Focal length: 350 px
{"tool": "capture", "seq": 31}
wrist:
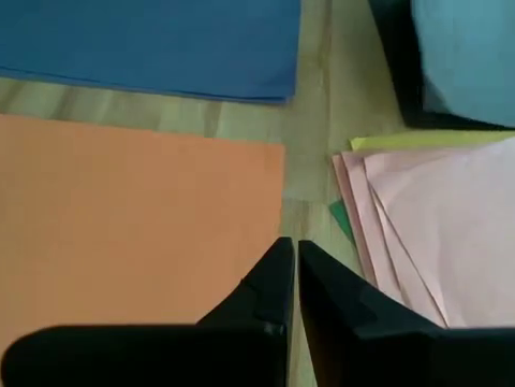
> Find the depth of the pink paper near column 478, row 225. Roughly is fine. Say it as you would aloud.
Two hundred fifty-four millimetres
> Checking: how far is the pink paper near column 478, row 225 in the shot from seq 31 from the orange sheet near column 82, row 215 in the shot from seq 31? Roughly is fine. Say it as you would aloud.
Two hundred eighty-three millimetres
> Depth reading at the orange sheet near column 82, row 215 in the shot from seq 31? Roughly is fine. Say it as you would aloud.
Two hundred thirty-two millimetres
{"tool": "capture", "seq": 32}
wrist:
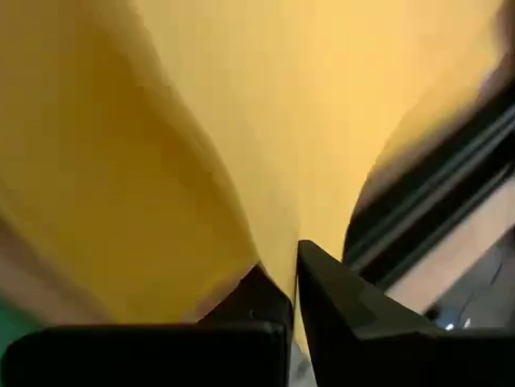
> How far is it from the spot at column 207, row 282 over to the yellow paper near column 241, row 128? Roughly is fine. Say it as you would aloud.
Ninety-nine millimetres
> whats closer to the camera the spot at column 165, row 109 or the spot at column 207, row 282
The spot at column 165, row 109
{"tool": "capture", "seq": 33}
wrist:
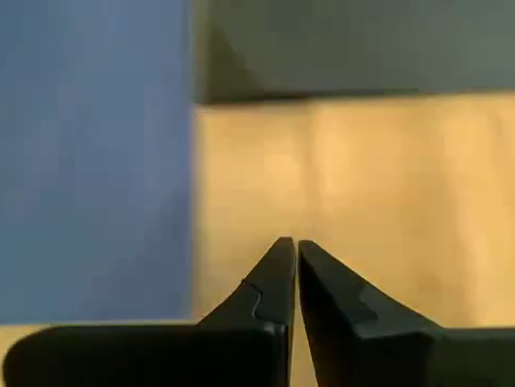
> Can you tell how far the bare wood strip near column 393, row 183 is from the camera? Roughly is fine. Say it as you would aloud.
One hundred eighteen millimetres
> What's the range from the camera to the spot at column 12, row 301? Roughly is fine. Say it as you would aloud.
One hundred thirty millimetres
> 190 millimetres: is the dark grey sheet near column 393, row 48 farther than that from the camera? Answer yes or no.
No
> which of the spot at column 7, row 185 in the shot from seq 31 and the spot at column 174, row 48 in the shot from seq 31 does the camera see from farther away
The spot at column 174, row 48 in the shot from seq 31
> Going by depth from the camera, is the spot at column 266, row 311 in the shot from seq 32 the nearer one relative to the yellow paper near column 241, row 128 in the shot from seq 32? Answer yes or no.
Yes
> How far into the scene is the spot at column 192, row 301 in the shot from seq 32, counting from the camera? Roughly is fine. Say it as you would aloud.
Two hundred seventeen millimetres
